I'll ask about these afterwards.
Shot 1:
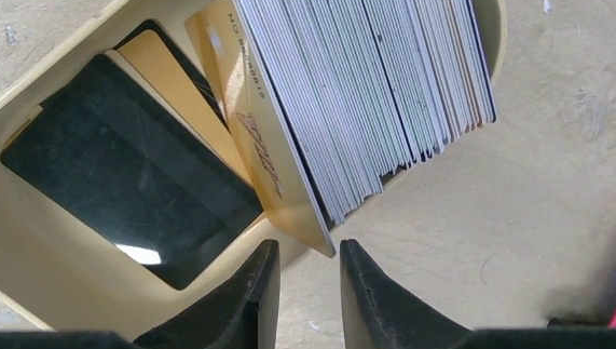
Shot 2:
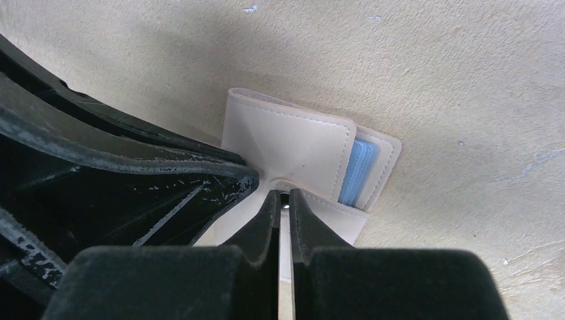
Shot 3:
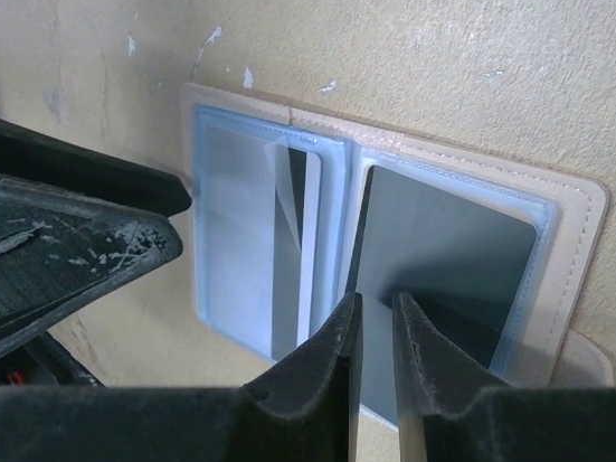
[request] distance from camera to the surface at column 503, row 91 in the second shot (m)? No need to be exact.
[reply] 0.11 m from the camera.
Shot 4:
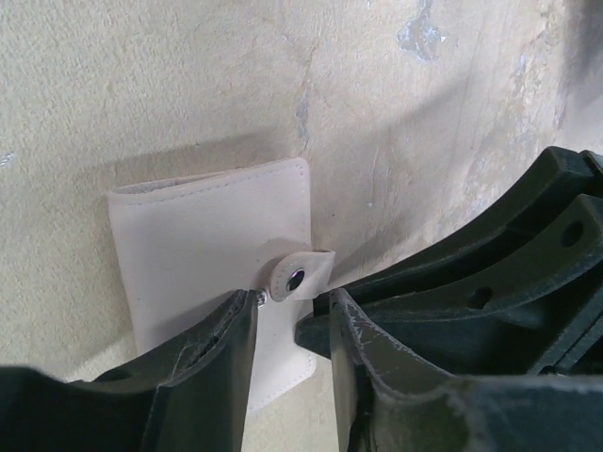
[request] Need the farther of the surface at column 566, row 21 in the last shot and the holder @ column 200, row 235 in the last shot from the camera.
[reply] The surface at column 566, row 21 in the last shot is further away.
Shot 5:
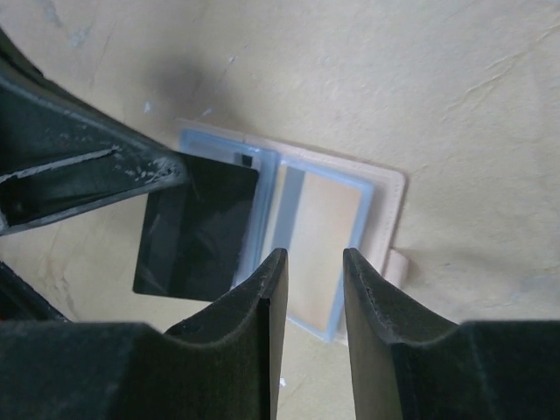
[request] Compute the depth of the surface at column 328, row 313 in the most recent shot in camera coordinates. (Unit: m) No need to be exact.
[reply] Estimated at 0.23 m.
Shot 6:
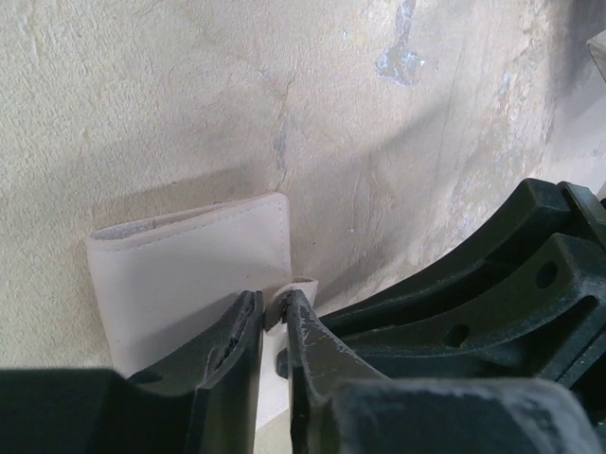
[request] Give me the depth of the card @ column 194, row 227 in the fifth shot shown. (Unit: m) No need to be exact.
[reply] About 0.21 m from the camera.
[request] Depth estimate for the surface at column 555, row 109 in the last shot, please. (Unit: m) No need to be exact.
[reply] It's roughly 0.34 m from the lens.
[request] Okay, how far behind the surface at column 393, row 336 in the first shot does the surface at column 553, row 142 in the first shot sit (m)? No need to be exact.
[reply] 0.16 m behind.
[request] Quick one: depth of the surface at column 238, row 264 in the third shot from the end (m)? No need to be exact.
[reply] Depth: 0.15 m.
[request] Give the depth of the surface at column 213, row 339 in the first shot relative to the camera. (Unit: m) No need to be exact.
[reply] About 0.07 m.
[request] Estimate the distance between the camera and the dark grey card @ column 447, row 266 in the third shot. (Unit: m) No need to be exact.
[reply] It's roughly 0.14 m from the lens.
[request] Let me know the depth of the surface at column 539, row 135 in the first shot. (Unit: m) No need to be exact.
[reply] I'd estimate 0.23 m.
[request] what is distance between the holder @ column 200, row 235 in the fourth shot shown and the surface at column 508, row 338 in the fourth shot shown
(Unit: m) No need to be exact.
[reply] Around 0.11 m.
